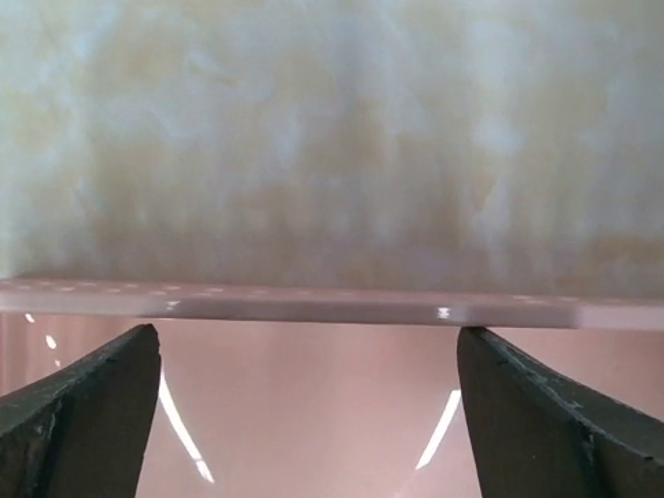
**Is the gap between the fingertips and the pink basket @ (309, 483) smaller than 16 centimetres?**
yes

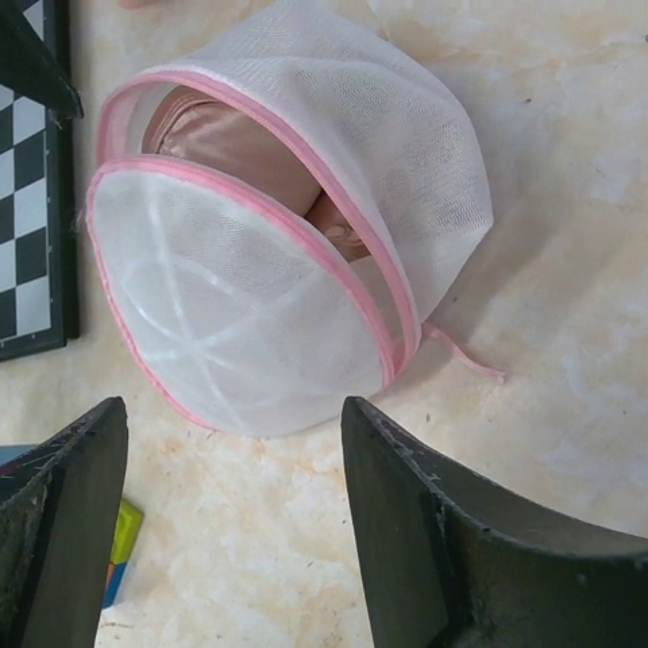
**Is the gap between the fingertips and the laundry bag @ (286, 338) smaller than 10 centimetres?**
yes

